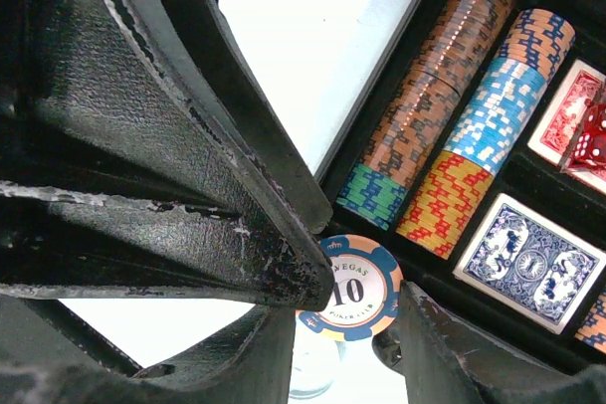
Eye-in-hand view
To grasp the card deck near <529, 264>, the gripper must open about 6.5 cm.
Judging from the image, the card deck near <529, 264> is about 9.1 cm long.
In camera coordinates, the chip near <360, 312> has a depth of 15.1 cm.
